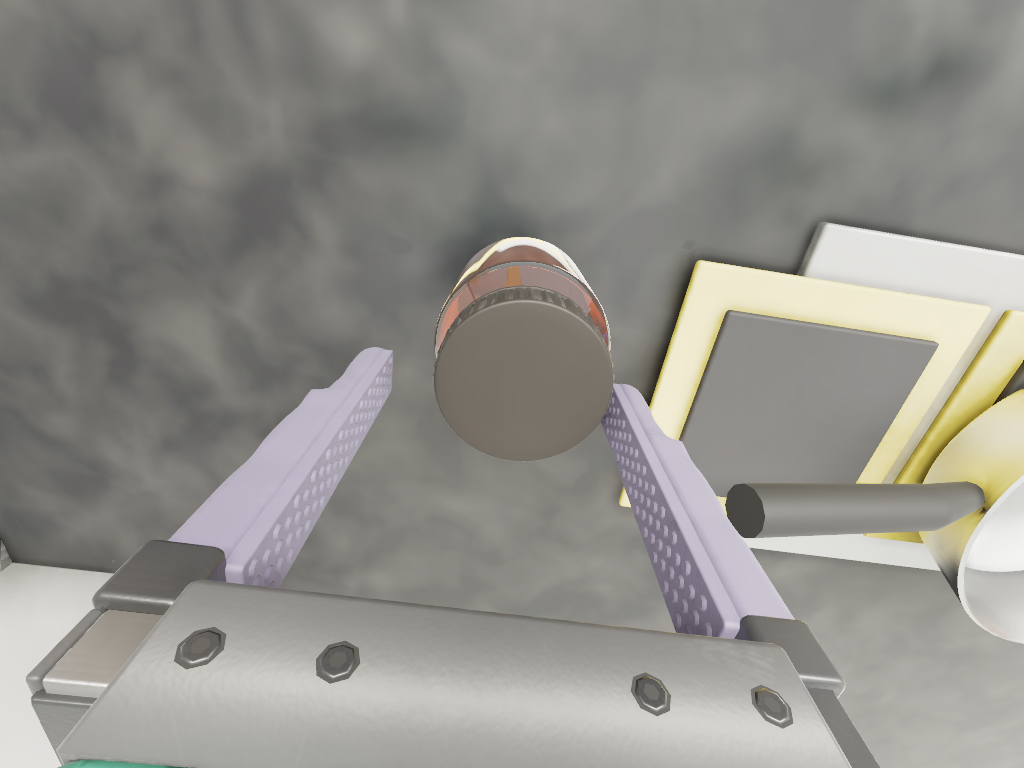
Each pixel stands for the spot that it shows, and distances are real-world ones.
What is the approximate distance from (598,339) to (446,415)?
0.055 metres

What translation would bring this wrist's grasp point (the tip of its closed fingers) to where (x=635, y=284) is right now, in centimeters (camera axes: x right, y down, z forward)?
(6.7, -5.2, 5.9)

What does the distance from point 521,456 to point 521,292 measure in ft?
0.182

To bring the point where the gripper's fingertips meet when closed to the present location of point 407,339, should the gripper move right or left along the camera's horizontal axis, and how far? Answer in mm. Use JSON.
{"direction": "left", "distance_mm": 52}

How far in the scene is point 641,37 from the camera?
18.3 centimetres

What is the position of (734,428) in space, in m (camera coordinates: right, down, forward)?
(0.121, 0.024, 0.242)

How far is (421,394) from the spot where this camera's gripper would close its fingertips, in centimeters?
9.9

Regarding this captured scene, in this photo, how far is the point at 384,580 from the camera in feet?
1.051

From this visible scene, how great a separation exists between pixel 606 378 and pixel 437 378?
0.053 meters

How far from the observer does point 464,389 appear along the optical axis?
14.2 cm

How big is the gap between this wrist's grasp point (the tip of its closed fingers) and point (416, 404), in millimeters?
104

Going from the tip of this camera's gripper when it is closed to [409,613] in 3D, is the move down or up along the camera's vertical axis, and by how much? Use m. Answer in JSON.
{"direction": "down", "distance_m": 0.029}

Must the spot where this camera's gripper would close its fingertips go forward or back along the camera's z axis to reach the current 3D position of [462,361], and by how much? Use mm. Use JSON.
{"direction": "back", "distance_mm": 31}

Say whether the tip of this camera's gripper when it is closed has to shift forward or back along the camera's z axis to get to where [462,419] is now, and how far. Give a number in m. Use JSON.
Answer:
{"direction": "back", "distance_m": 0.022}

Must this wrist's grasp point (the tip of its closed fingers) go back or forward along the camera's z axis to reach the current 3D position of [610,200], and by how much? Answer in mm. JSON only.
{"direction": "forward", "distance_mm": 42}

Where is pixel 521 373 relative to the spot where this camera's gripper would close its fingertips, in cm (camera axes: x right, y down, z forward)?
(0.7, -0.4, -2.9)

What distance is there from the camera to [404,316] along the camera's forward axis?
0.235m

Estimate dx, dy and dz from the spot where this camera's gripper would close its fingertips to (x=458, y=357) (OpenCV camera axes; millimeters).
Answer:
(-12, -9, -31)

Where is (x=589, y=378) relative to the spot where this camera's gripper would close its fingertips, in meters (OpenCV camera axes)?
(0.029, -0.003, -0.028)

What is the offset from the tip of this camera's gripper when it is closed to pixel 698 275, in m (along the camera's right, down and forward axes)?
(0.093, -0.053, 0.044)
